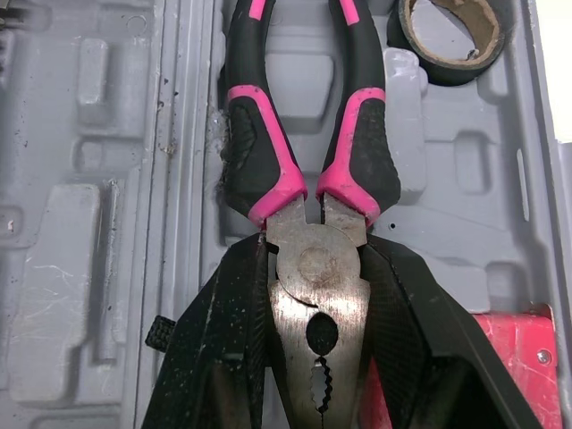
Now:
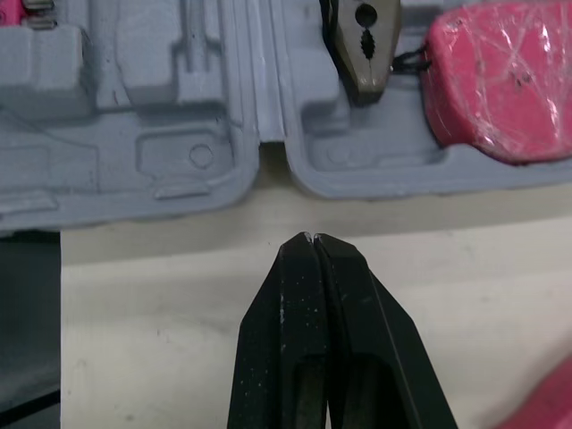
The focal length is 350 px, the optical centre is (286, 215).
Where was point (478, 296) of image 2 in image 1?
out of view
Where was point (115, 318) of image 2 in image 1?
out of view
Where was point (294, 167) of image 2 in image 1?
out of view
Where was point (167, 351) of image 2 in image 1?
out of view
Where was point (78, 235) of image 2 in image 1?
out of view
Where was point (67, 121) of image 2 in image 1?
out of view
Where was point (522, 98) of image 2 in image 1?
out of view
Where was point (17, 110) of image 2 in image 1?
out of view
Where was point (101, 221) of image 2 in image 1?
out of view
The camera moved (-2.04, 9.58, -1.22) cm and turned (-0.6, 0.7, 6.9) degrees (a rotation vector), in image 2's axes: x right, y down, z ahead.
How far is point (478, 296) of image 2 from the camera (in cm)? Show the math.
Match in image 1: out of view, so can't triangulate
Estimated depth ≈ 12.3 cm
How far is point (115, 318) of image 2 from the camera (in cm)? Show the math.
Match in image 1: out of view, so can't triangulate
Estimated depth ≈ 11.3 cm
